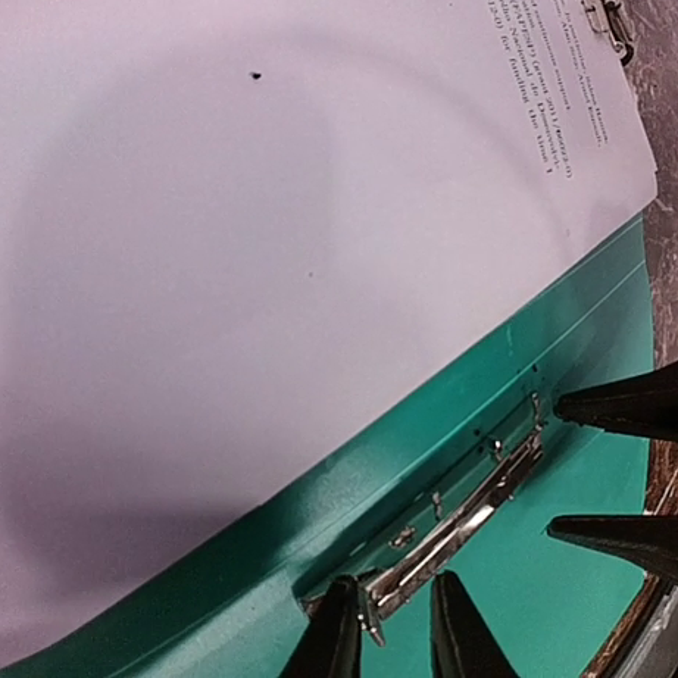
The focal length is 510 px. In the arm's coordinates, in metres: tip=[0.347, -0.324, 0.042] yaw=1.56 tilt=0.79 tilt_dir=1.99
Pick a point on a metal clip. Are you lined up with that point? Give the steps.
Metal clip: at (614, 27)
Going straight down, the gripper lands at: (334, 555)
Error right in the picture ~ 0.142 m
Error up in the picture ~ 0.170 m
Picture right, in the arm's axes = (cos(yaw), sin(yaw)) = (cos(1.56), sin(1.56)) = (0.011, 1.000)
Picture up, in the arm's axes = (-sin(yaw), cos(yaw)) = (-1.000, 0.011)
Move = error right * picture right + error up * picture up = 0.142 * (0.011, 1.000) + 0.170 * (-1.000, 0.011) = (-0.168, 0.144) m
New position = tip + move = (0.347, -0.324) + (-0.168, 0.144) = (0.179, -0.180) m
Distance to move = sqrt((-0.168)**2 + 0.144**2) = 0.221 m
Lined up (within 0.02 m)? 0.221 >= 0.02, so no
